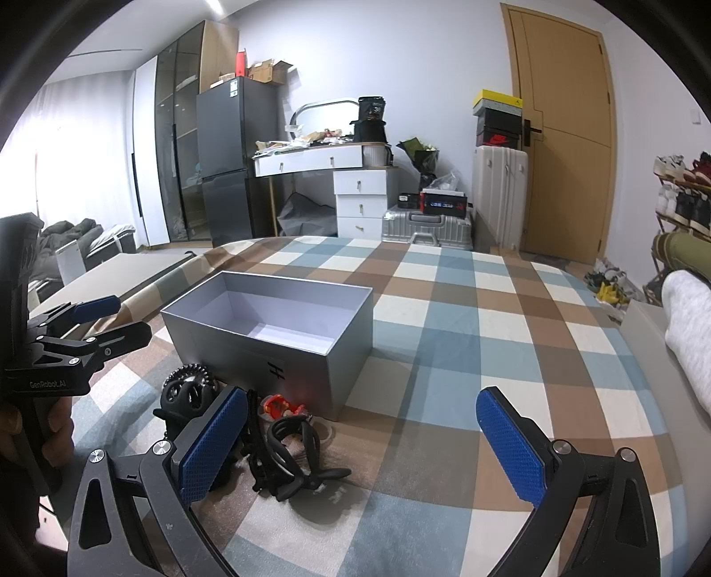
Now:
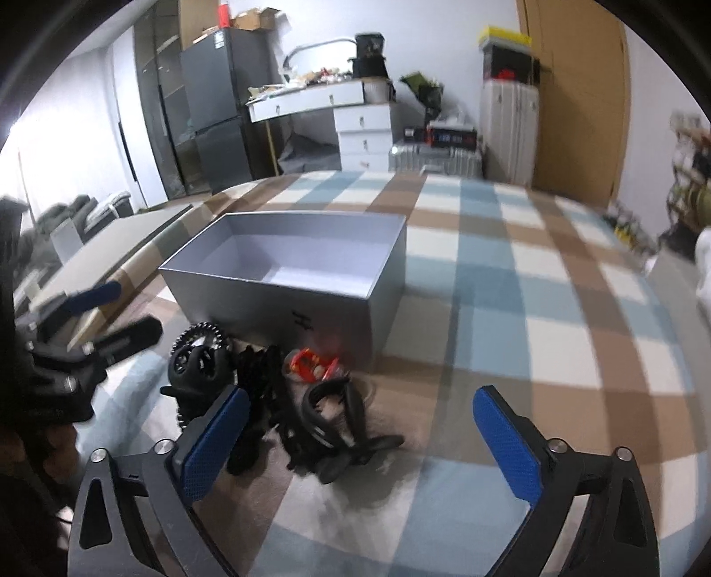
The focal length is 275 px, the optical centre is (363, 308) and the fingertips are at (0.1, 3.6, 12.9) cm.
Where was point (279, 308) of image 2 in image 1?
[259, 359]
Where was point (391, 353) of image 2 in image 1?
[352, 405]
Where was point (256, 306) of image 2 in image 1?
[240, 356]
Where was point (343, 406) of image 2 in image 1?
[304, 444]
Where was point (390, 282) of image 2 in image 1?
[355, 343]
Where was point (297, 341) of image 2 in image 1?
[272, 388]
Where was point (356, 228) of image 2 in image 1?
[329, 296]
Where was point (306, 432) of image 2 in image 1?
[272, 461]
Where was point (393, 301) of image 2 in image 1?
[358, 360]
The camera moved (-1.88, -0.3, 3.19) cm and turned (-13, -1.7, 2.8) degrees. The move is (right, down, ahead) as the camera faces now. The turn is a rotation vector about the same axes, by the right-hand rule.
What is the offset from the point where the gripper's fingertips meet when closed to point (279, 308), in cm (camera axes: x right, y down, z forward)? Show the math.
Match in image 1: (259, 359)
Lens distortion: small
Corrected for the turn = (259, 359) rotated by (13, 1.7, -2.8) degrees = (271, 301)
Disparity in x = 271 − 279 = -8 px, too small to triangulate
Depth ≈ 15.7 cm
Right of the camera ≈ -5.0 cm
Down from the camera ≈ 0.0 cm
Offset = (right, down, depth) − fingertips = (-5.0, 0.0, 15.7) − (0.1, 3.6, 12.9) = (-5.1, -3.6, 2.8) cm
Between the fingers? no
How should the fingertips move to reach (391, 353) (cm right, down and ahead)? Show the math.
Match in image 1: (352, 405)
Lens distortion: small
Corrected for the turn = (352, 405) rotated by (13, 1.7, -2.8) degrees = (364, 339)
Disparity in x = 364 − 391 = -27 px
Pixels from centre = 364 − 363 = 1 px
Depth = (focal length × move right − pixels from centre × move ahead) ÷ disparity = (275 × (-1.88) − 1 × 3.19) ÷ (-27) = (-517 − 3.19) ÷ (-27) = -520.19 ÷ (-27) = 19.3 cm
Right of the camera = (x − centre x) × depth ÷ focal length = (391 − 363) × 19.3 ÷ 275 = 2.0 cm
Down from the camera = (y − centre y) × depth ÷ focal length = (353 − 308) × 19.3 ÷ 275 = 3.2 cm
Offset = (right, down, depth) − fingertips = (2.0, 3.2, 19.3) − (0.1, 3.6, 12.9) = (1.9, -0.4, 6.4) cm
Between the fingers? no
